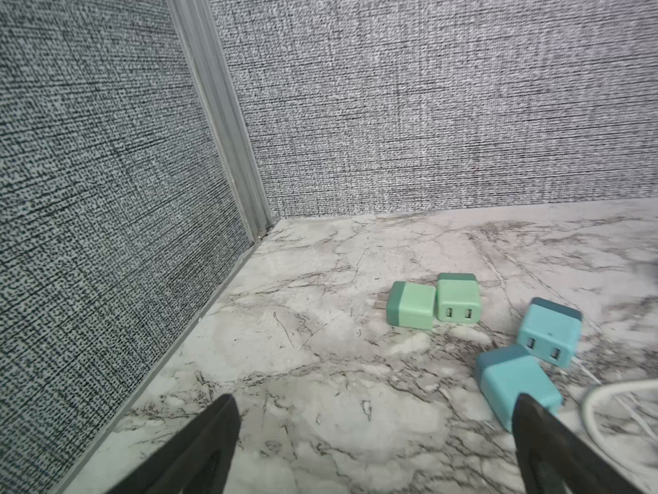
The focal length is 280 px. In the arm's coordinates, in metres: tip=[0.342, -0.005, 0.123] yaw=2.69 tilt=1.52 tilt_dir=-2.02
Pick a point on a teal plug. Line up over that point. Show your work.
Teal plug: at (550, 329)
Spot straight below the gripper: below the picture
Error right in the picture ≈ 0.139 m
Error up in the picture ≈ 0.108 m
Picture right, in the arm's axes = (cos(yaw), sin(yaw)) = (cos(2.69), sin(2.69)) = (-0.900, 0.436)
Picture up, in the arm's axes = (-sin(yaw), cos(yaw)) = (-0.436, -0.900)
Move = error right × picture right + error up × picture up = 0.139 × (-0.900, 0.436) + 0.108 × (-0.436, -0.900) = (-0.172, -0.037) m
New position = tip + move = (0.342, -0.005) + (-0.172, -0.037) = (0.170, -0.042) m
Distance to move = √((-0.172)² + (-0.037)²) = 0.176 m
Lined up to begin with (within 0.02 m)? 0.176 ≥ 0.02, so no
